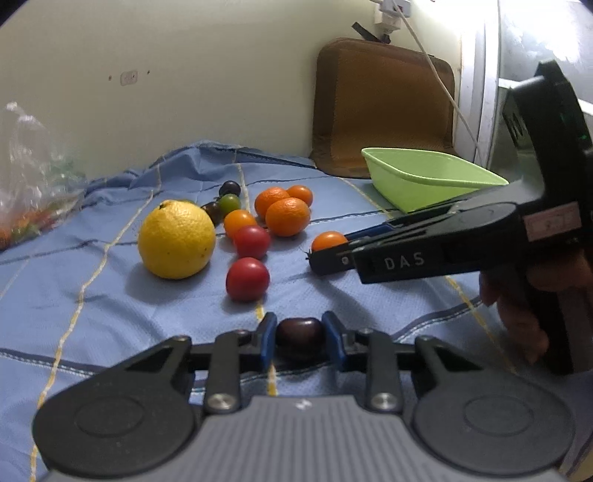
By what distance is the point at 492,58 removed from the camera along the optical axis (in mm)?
442

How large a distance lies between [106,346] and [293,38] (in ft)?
1.810

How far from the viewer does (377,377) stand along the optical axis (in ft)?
0.231

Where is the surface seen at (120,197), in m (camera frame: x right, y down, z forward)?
(-0.318, -0.101, 0.398)

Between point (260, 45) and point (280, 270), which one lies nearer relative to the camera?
point (280, 270)

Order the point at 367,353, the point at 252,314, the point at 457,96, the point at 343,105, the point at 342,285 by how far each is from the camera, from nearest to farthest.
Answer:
the point at 367,353 → the point at 252,314 → the point at 342,285 → the point at 343,105 → the point at 457,96

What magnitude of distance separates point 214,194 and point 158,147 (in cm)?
20.1

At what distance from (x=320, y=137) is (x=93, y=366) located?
20.83 inches

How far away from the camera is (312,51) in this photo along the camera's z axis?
1.411 ft

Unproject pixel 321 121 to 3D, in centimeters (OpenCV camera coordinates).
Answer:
(3.6, -26.5, 50.5)

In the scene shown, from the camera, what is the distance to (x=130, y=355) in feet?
0.469

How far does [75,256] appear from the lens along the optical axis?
0.235 m

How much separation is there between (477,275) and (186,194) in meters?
0.387

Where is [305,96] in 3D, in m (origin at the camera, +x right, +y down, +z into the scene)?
(0.004, -0.311, 0.479)

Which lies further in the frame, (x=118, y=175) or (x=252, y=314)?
(x=118, y=175)

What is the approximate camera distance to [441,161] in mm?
413

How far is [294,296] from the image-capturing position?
0.644 feet

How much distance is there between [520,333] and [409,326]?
76 millimetres

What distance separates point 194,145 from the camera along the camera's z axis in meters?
0.453

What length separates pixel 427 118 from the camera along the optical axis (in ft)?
1.832

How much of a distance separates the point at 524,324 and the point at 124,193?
1.797 feet

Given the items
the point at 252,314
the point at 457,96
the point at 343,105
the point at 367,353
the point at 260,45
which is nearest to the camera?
the point at 367,353

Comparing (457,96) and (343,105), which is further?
(457,96)
